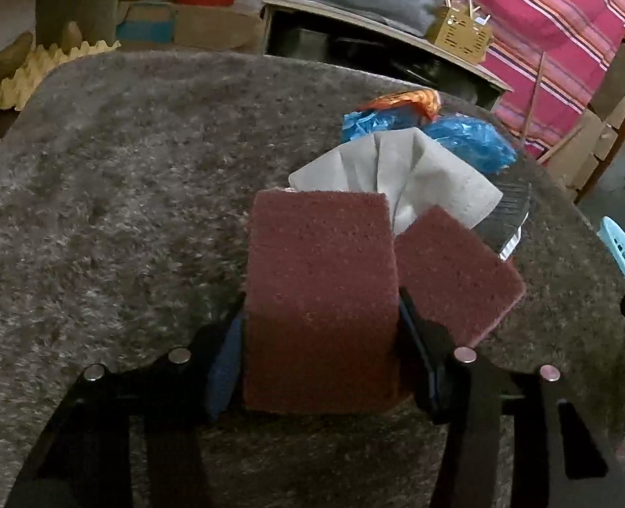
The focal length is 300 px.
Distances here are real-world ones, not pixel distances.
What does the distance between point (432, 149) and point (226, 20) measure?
1.954ft

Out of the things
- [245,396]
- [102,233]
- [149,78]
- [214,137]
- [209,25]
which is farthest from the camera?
[209,25]

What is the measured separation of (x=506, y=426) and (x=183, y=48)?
0.766 metres

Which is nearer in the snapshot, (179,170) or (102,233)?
(102,233)

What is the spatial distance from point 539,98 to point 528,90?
9.9 centimetres

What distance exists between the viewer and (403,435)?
0.389 ft

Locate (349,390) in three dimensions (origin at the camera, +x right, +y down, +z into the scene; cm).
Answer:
(1.2, 4.5, 9.3)

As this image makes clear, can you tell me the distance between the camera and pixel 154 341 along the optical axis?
118 millimetres

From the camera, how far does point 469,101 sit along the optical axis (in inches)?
30.98

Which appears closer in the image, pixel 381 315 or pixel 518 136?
pixel 381 315

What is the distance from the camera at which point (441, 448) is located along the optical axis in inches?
4.61

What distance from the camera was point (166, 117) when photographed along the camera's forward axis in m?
0.213

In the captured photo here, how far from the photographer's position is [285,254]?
0.344 ft

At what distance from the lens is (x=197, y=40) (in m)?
0.497

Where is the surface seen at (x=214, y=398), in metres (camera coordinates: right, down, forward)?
(-0.025, 0.037, 0.068)

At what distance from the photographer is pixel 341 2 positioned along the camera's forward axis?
637mm

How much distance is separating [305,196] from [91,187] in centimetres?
14.4

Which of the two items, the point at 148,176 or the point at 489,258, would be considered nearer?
the point at 489,258

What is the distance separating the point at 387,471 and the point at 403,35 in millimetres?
841

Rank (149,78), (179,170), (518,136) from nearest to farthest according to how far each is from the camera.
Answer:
(179,170) < (149,78) < (518,136)

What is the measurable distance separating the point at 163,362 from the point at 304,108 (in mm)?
270

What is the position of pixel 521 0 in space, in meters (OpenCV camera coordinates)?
(0.869, -1.018, 0.692)

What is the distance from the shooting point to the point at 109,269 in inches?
5.10
